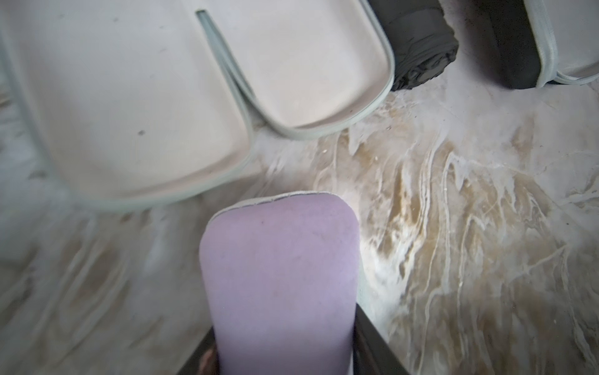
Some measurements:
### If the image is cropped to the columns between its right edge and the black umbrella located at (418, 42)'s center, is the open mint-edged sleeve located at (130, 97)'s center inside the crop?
No

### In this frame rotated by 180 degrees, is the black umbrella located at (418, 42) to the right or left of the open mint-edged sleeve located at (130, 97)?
Left

